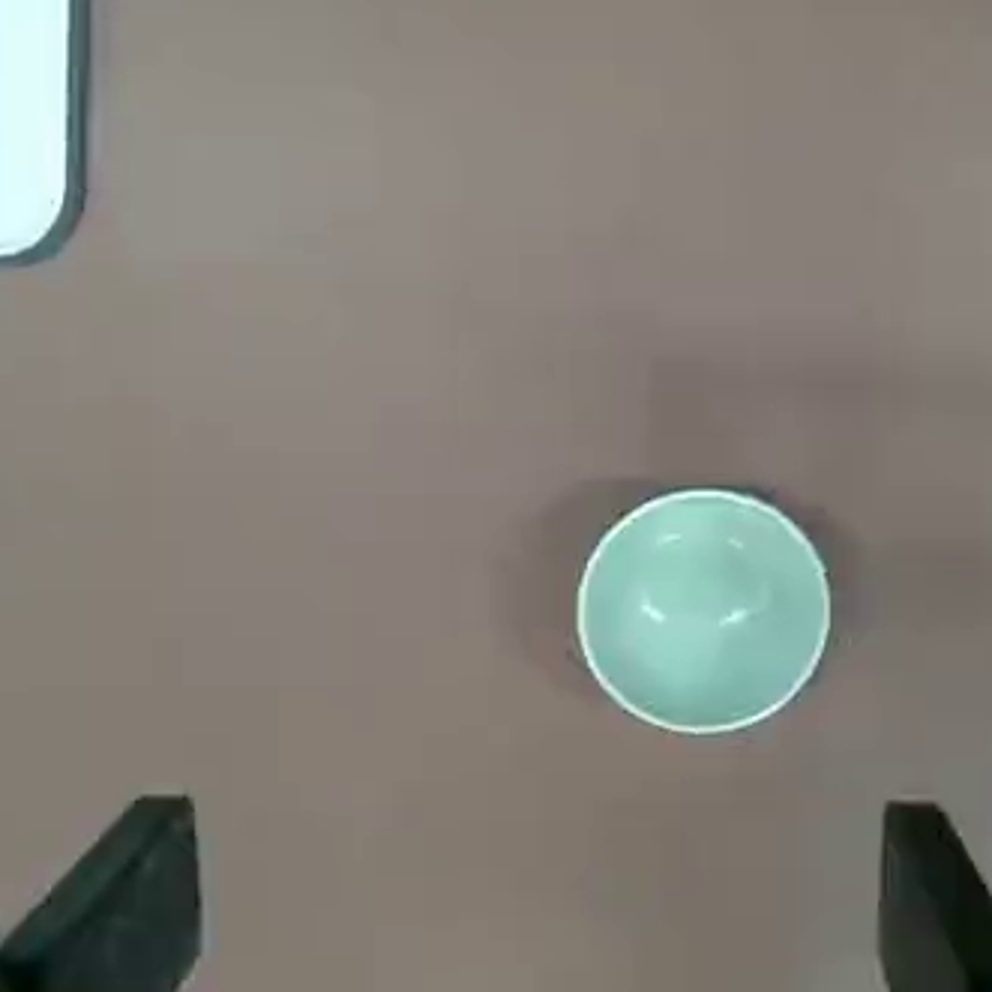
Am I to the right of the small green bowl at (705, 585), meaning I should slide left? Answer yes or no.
no
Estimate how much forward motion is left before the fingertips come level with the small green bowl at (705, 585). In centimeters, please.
43.0 centimeters more.
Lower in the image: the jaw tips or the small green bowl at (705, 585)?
The jaw tips are lower in the image.
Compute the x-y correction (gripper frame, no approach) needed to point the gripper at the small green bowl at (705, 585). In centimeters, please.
Move the gripper 5.1 centimeters to the right and 7.5 centimeters down.
